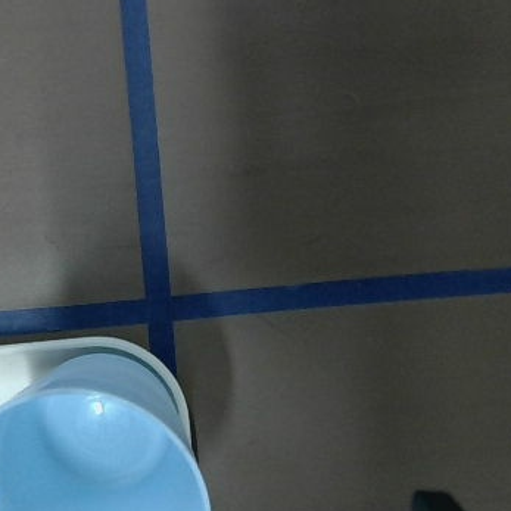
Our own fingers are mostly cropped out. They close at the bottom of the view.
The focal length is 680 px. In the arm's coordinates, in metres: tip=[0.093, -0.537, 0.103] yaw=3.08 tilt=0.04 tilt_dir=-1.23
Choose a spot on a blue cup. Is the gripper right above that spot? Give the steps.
Blue cup: at (86, 461)
Spot straight below the gripper: (195, 387)
Gap right in the image ~ -0.044 m
Gap up in the image ~ -0.029 m
Image right, in the arm's axes = (cos(yaw), sin(yaw)) = (cos(3.08), sin(3.08)) = (-0.998, 0.062)
Image up, in the arm's axes = (-sin(yaw), cos(yaw)) = (-0.062, -0.998)
Move = gap right * image right + gap up * image up = -0.044 * (-0.998, 0.062) + (-0.029) * (-0.062, -0.998) = (0.046, 0.026) m
Goal = tip + move = (0.093, -0.537) + (0.046, 0.026) = (0.139, -0.511) m
Length of the move = sqrt(0.046**2 + 0.026**2) = 0.053 m
Lined up (within 0.02 m)? 0.053 >= 0.02, so no
